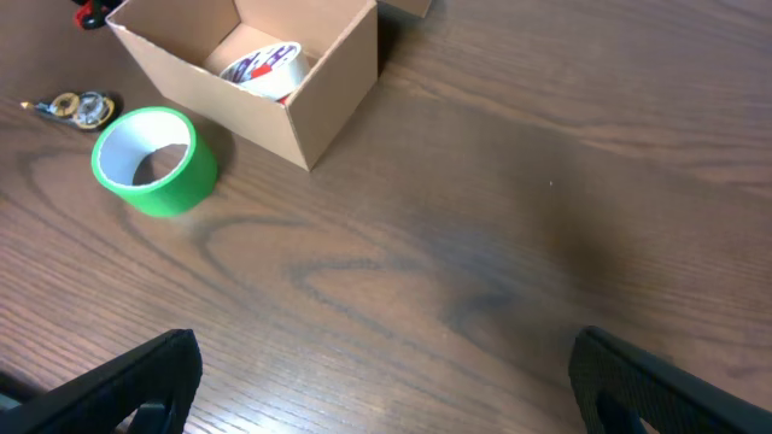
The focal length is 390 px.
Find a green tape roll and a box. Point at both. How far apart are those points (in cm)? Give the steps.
Green tape roll: pixel (151, 128), depth ≈ 36.5 cm
Box: pixel (183, 36), depth ≈ 39.8 cm
Difference across the image ≈ 10.2 cm
Depth difference = 39.8 - 36.5 = 3.3 cm
Total distance = √(difference across the image² + depth difference²) = √(10.2² + 3.3²) = 10.7 cm
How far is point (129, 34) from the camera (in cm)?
32.9
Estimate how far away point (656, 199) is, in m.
0.367
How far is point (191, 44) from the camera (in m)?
0.410
